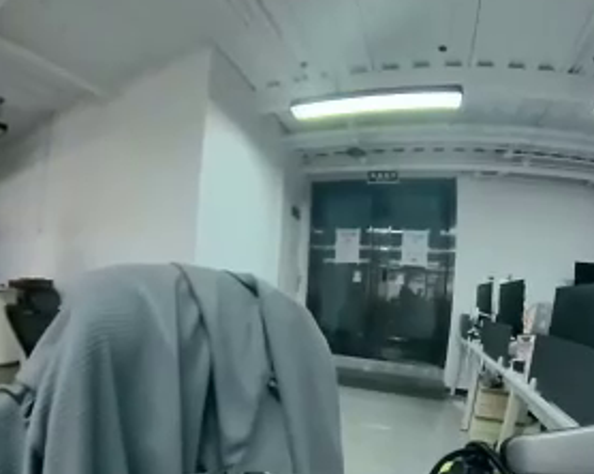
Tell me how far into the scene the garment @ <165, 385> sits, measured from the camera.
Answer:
about 0.26 m
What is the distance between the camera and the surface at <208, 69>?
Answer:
about 2.27 m
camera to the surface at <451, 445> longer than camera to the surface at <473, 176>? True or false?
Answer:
false
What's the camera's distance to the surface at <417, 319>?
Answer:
about 4.01 m
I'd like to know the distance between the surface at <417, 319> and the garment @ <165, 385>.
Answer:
about 4.20 m
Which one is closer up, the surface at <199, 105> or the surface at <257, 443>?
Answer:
the surface at <257, 443>
